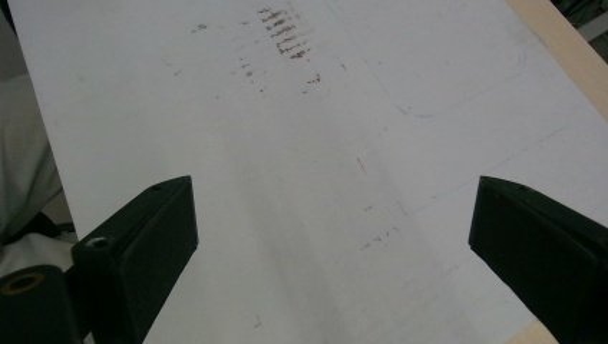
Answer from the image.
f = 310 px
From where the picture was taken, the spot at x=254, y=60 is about 31.1 cm away.
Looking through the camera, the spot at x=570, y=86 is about 33.7 cm away.
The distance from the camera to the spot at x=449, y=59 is 33.3 cm.
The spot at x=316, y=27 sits 33.1 cm from the camera.
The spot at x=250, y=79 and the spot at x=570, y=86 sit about 34.4 cm from each other.
